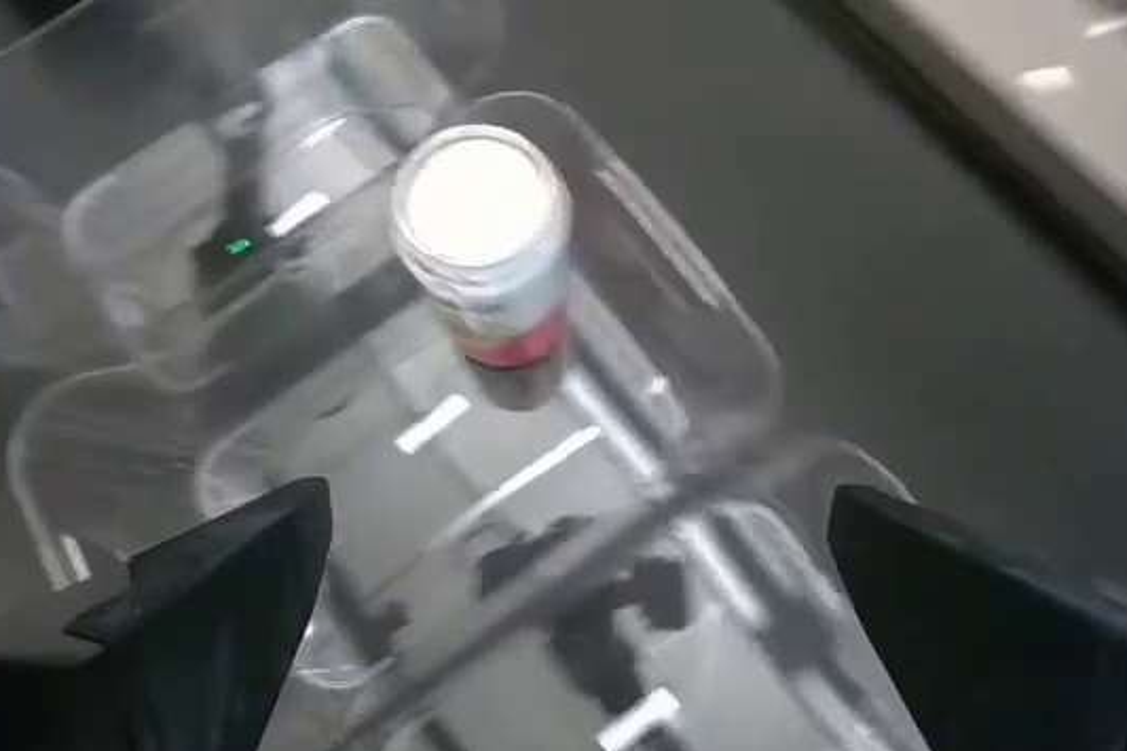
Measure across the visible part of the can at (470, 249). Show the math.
True span ≈ 6.1 cm
Opposite edges: (396, 249), (567, 249)
Apparent span = 567 − 396 = 171 px
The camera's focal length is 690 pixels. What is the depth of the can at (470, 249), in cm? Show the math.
Distance from the camera = focal length × true span / apparent span = 690 × 6.1 / 171 = 24.6 cm
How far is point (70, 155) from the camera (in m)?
0.405
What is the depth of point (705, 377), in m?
0.348
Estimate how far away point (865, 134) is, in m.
0.374
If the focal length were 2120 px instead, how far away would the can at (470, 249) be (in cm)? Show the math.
Distance from the camera = focal length × true span / apparent span = 2120 × 6.1 / 171 = 75.6 cm
